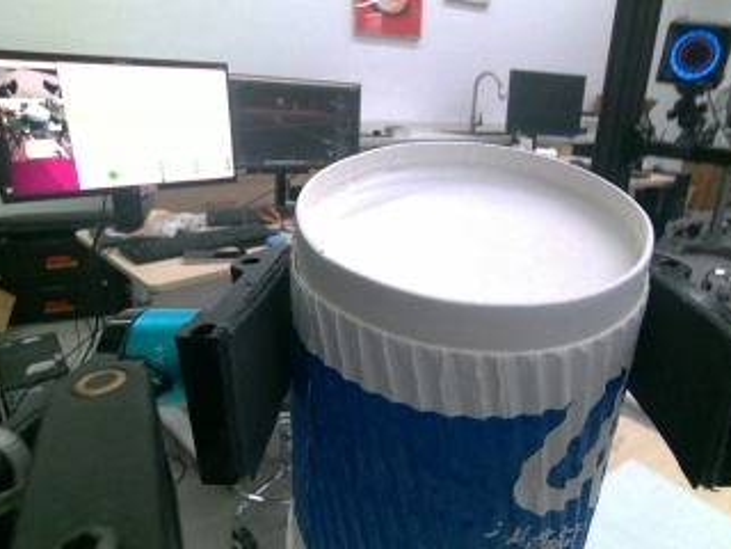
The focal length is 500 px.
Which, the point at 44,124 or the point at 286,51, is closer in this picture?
the point at 44,124

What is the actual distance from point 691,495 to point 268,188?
72.71 inches

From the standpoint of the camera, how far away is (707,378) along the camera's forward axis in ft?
0.24

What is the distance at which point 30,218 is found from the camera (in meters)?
2.35

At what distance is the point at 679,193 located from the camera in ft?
13.54

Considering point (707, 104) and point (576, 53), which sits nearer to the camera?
point (707, 104)

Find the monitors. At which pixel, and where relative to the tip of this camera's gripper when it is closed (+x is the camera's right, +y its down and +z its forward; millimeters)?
[101,120], offset (-726, -423, 1283)

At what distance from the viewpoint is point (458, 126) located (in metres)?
3.52

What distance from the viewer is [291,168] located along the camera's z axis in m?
1.81

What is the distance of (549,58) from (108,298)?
3.44 m

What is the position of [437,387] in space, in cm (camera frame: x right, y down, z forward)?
(1.0, 1.6, 6.9)

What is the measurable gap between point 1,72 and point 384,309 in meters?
1.54

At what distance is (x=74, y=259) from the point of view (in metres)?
2.37

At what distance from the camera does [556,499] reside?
0.255ft

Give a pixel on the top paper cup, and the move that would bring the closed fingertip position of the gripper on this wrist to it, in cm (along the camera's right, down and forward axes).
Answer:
[462,344], offset (-0.6, 0.2, -4.6)

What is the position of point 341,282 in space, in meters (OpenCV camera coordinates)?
(-0.003, 0.001, 0.073)

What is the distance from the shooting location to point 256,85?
1681 millimetres

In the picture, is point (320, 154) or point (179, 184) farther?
point (320, 154)

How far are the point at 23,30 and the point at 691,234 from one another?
467.4 centimetres
